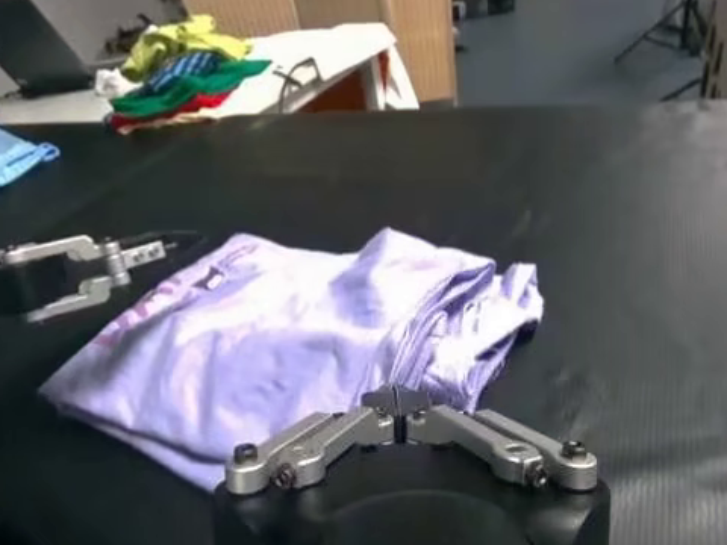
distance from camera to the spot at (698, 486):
21.2 centimetres
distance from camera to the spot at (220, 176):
63.6 centimetres
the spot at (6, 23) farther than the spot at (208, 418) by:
95.5 centimetres
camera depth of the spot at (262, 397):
27.5 centimetres
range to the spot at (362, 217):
47.1 centimetres
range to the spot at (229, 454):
26.3 centimetres
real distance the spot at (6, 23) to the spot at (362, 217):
128.8 centimetres
